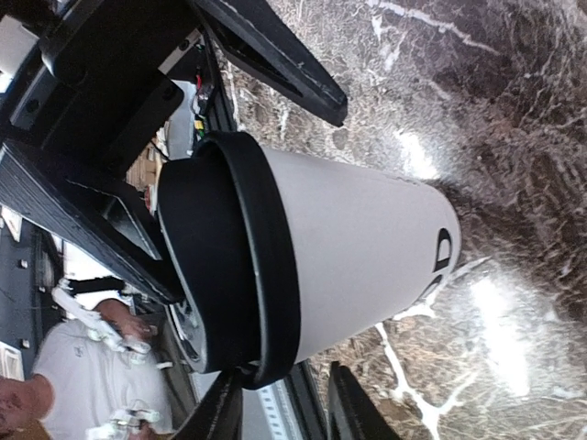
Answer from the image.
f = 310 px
Query: Point to the black lid, then give the depth in inches. Answer "n/a" if you can't see it.
Result: column 210, row 267, 2.7 in
Query: 10 in — is point column 372, row 344 closer than that to the camera?
Result: yes
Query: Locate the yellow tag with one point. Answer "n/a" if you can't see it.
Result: n/a
Query: How far is point column 393, row 275 from me, looking through this camera (inches)? Leave out the unit.
Result: 3.9
